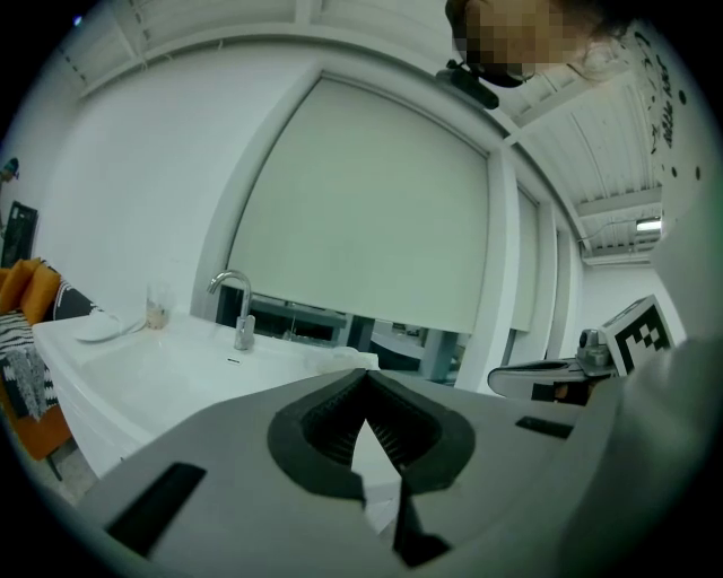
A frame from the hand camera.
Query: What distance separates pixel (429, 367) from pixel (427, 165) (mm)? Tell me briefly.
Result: My estimate is 1579 millimeters.
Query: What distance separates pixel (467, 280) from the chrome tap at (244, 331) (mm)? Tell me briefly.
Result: My estimate is 1214 millimeters.
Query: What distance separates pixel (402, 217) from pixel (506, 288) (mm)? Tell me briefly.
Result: My estimate is 838 millimeters.
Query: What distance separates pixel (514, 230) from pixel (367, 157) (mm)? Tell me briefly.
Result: My estimate is 1147 millimeters.
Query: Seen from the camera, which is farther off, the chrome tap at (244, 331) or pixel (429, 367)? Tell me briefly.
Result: That would be pixel (429, 367).
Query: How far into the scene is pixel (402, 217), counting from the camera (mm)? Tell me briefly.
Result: It's roughly 895 millimeters from the lens.
